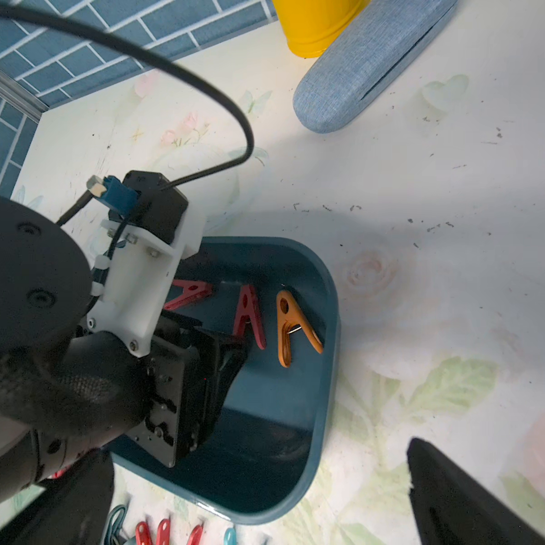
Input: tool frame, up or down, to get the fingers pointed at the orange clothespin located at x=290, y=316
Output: down
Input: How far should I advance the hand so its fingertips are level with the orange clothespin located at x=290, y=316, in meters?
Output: 0.150 m
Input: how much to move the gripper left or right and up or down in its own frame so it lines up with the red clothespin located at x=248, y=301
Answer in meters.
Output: left by 0.004 m; down by 0.049 m
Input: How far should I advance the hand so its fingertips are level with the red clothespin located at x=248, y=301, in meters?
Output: 0.175 m
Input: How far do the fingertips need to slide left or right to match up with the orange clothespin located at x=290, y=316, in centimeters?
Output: right by 3.1 cm
